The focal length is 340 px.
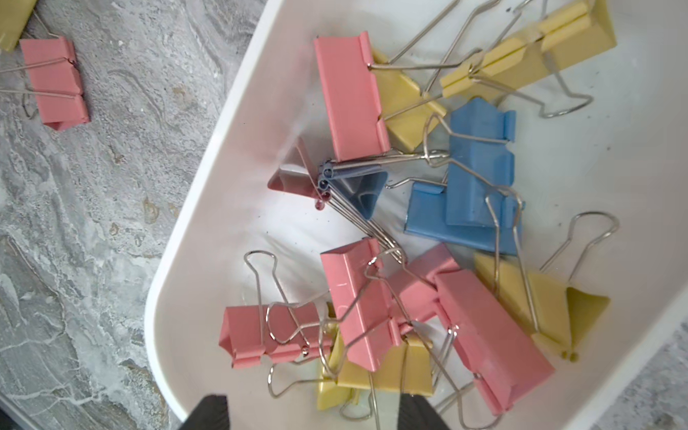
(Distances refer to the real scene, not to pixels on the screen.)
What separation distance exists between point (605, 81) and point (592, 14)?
1.91 inches

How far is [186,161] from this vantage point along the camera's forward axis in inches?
8.22

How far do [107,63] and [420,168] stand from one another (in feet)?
0.679

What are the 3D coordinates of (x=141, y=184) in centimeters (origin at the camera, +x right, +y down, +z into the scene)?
(-13.5, -1.9, 21.7)

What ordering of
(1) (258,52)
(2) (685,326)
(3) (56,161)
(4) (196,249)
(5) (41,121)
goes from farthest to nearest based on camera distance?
(3) (56,161) → (5) (41,121) → (2) (685,326) → (4) (196,249) → (1) (258,52)

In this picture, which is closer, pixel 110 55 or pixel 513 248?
pixel 513 248

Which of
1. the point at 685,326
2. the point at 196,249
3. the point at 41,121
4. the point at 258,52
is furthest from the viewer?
the point at 41,121

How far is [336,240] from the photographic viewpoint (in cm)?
19.3

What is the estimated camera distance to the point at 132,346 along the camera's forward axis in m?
0.234

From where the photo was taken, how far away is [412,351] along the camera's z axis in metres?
0.176

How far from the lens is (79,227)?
0.754 ft

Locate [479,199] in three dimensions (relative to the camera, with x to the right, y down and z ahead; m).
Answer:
(0.058, -0.006, 0.154)

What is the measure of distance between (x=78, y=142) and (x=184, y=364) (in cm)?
16.8

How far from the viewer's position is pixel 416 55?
17.2 centimetres

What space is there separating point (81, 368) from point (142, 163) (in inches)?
6.29

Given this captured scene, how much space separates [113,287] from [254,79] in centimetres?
19.1

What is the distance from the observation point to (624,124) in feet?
0.536

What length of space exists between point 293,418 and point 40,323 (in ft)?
0.732

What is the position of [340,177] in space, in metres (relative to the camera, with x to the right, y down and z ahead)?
(-0.002, -0.015, 0.149)

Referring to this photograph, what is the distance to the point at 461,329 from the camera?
0.158 m

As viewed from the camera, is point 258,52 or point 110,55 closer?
point 258,52

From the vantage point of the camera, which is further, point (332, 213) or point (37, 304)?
point (37, 304)

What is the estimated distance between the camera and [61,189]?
0.751ft
